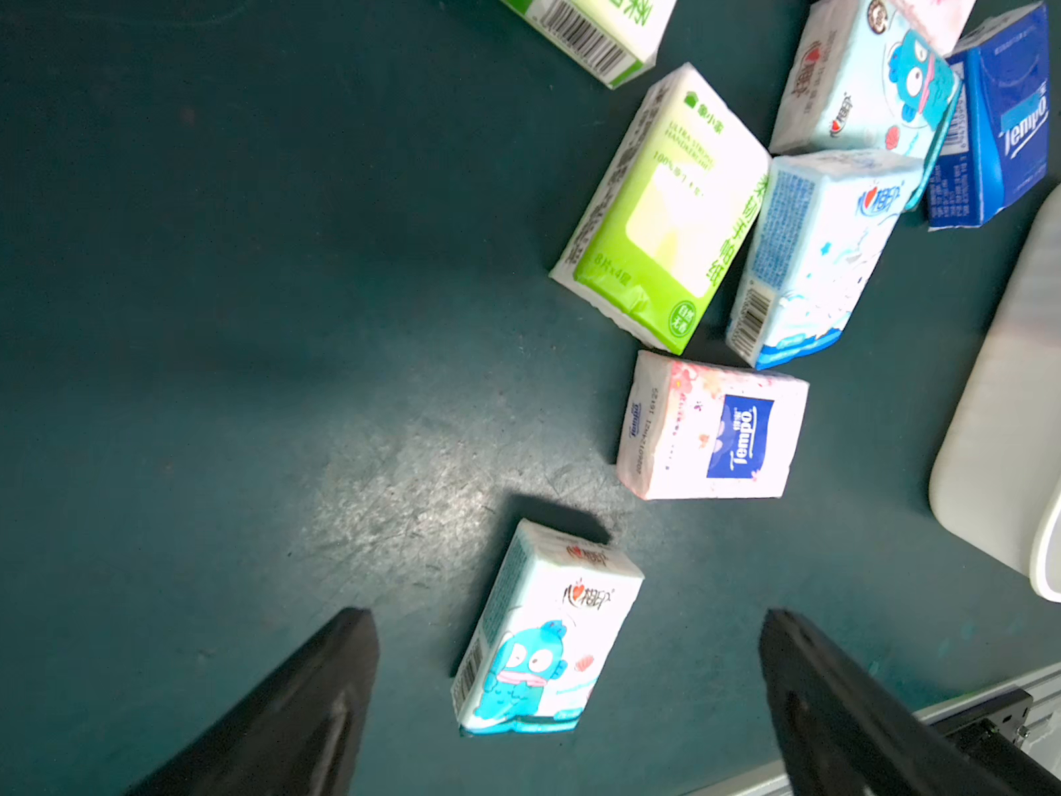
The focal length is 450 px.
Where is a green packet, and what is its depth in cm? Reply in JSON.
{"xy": [672, 213], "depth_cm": 14.4}
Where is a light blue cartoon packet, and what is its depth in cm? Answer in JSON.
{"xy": [565, 587], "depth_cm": 16.4}
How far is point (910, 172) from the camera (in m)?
0.159
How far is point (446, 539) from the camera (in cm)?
17.0
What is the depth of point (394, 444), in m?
0.154
